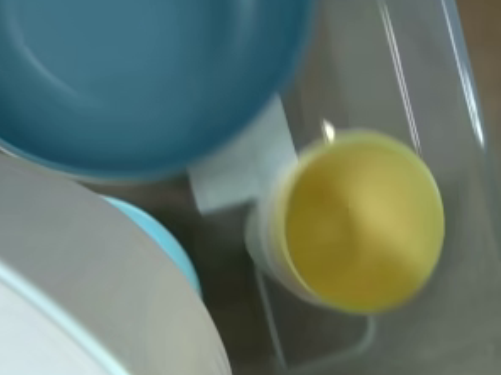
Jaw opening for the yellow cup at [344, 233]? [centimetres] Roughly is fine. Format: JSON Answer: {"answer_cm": 8}
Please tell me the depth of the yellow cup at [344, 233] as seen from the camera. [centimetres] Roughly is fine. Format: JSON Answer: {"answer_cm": 25}
